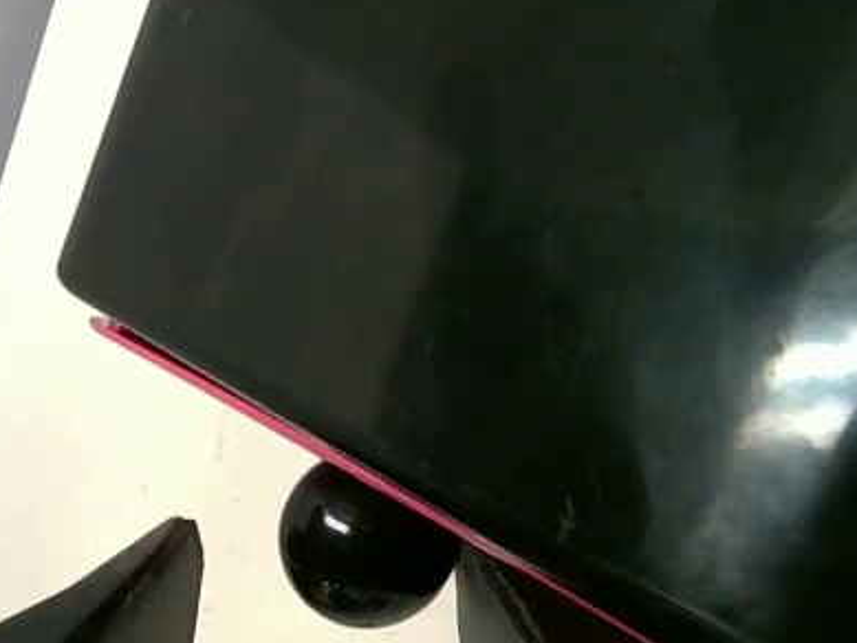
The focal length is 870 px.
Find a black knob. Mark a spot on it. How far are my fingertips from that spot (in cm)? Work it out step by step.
Where the fingertips would meet: at (327, 540), depth ≈ 14.9 cm
Black knob: at (364, 542), depth ≈ 13.2 cm
Forward = object depth - fingertip depth = 13.2 - 14.9 = -1.7 cm
Right of the fingertips ≈ 0.6 cm
Down from the fingertips ≈ -0.2 cm
Straight-line distance = √(forward² + right² + down²) = √((-1.7)² + 0.6² + (-0.2)²) = 1.8 cm
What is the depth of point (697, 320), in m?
0.082
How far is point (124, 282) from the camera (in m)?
0.154
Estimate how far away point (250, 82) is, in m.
0.136
